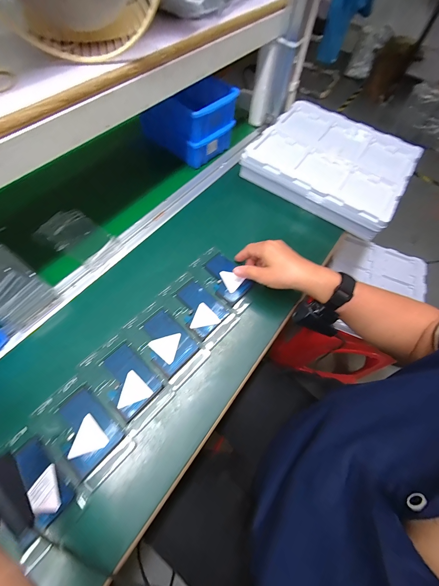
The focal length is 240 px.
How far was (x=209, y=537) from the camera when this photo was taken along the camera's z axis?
40.3 cm

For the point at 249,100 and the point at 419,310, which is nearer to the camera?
the point at 419,310

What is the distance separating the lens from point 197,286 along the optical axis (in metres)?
0.42

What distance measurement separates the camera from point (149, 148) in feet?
1.82

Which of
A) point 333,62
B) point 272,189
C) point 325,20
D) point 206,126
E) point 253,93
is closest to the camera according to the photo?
point 206,126

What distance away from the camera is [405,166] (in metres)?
0.55

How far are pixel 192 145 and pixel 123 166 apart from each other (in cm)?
17.9

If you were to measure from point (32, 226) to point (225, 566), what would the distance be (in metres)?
0.78

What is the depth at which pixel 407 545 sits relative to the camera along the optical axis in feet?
0.47

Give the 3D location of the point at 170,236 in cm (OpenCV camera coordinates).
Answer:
(-11.2, -12.9, 56.2)

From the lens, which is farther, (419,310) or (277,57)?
(277,57)

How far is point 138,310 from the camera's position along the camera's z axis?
1.725 feet

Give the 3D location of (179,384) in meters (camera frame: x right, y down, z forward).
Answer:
(-0.057, 0.130, 0.348)

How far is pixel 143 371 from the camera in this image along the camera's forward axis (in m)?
0.35

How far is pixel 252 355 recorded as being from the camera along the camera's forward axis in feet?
1.32

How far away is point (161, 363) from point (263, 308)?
0.19 m

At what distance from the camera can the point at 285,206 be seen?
0.56 meters

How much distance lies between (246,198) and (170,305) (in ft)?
1.06

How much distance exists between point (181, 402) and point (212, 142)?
534 mm

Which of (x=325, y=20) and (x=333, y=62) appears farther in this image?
(x=333, y=62)

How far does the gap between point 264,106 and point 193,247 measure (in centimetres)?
40.3

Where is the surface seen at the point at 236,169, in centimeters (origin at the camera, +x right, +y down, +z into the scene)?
(3.8, -27.7, 55.2)

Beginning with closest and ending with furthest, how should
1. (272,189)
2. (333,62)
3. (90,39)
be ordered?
(90,39) < (272,189) < (333,62)
